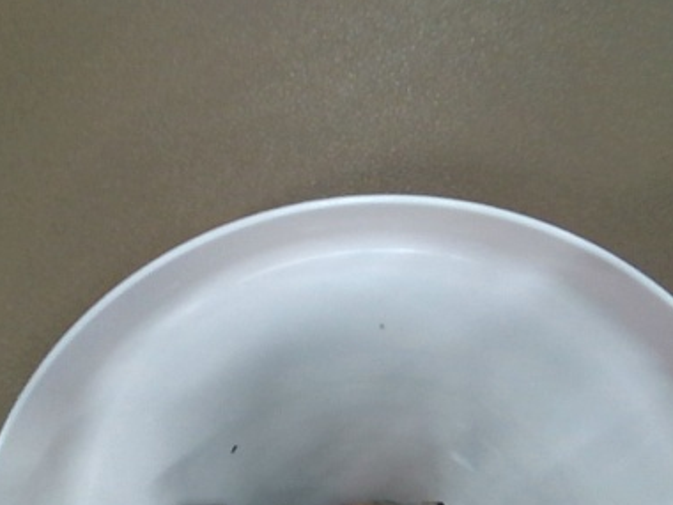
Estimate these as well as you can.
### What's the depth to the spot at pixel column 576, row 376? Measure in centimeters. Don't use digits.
sixteen centimetres

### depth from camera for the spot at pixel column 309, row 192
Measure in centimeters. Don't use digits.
sixteen centimetres

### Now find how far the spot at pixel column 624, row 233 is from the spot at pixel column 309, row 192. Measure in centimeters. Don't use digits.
seven centimetres

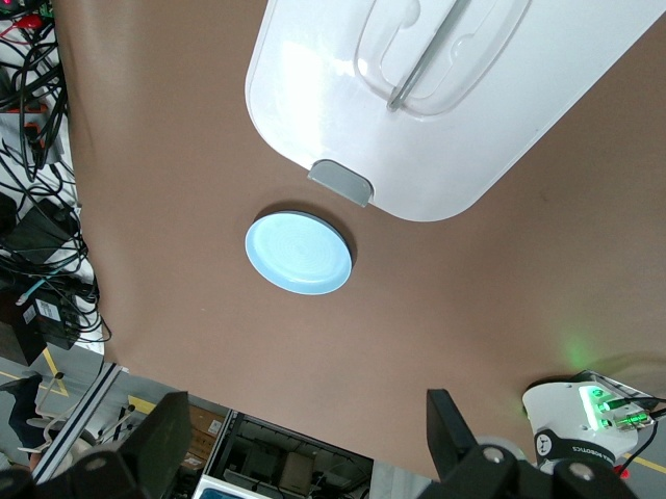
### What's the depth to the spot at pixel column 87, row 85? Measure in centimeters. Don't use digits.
fifty-seven centimetres

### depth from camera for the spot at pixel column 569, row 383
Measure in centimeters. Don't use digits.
seventy-six centimetres

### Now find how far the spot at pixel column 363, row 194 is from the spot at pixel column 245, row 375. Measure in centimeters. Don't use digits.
eighty-three centimetres

